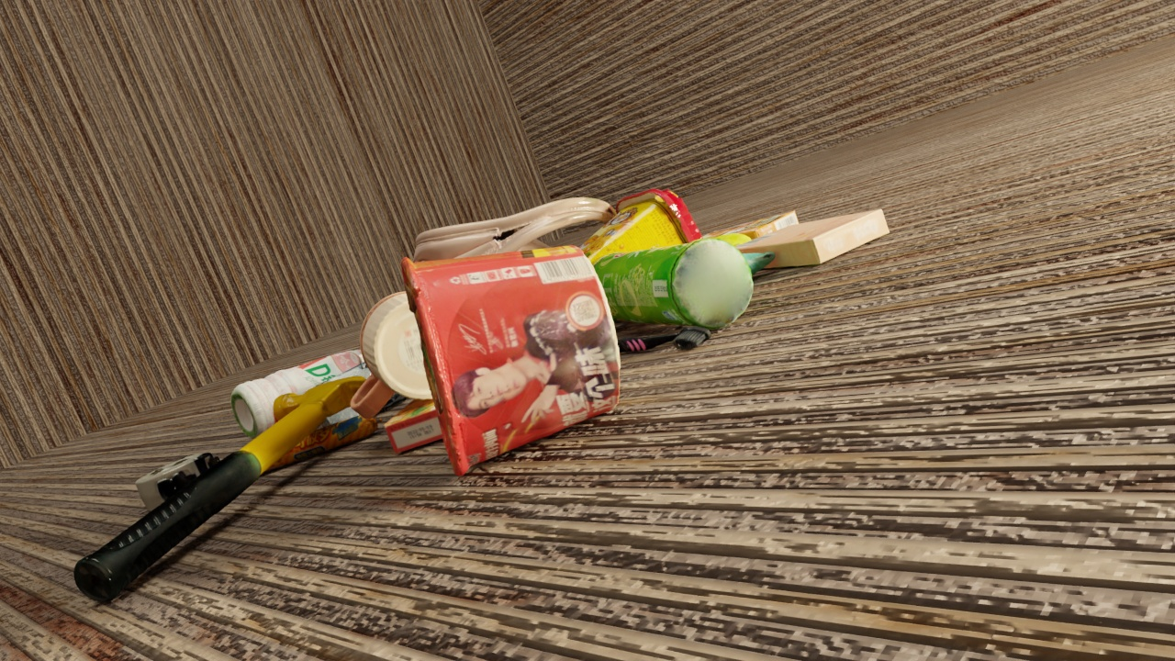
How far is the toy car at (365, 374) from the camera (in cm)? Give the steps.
Edges: (323, 426), (404, 398)
Real span across the view ≈ 8.7 cm
Apparent span = √((404 − 323)² + (426 − 398)²) = 86 px
Focal length ≈ 840 px
Depth = focal length × real span ÷ apparent span = 840 × 8.7 ÷ 86 = 85.0 cm
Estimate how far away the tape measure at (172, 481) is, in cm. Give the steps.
Edges: (141, 501), (214, 455)
Real span across the view ≈ 8.1 cm
Apparent span = √((214 − 141)² + (501 − 455)²) = 86 px
Depth = focal length × real span ÷ apparent span = 840 × 8.1 ÷ 86 = 79.1 cm
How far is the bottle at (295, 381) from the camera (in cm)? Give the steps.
Edges: (233, 414), (369, 372)
Real span across the view ≈ 17.3 cm
Apparent span = √((369 − 233)² + (414 − 372)²) = 142 px
Depth = focal length × real span ÷ apparent span = 840 × 17.3 ÷ 142 = 102.3 cm
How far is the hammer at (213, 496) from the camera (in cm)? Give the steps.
Edges: (82, 593), (348, 377)
Real span across the view ≈ 26.8 cm
Apparent span = √((348 − 82)² + (593 − 377)²) = 343 px
Depth = focal length × real span ÷ apparent span = 840 × 26.8 ÷ 343 = 65.6 cm
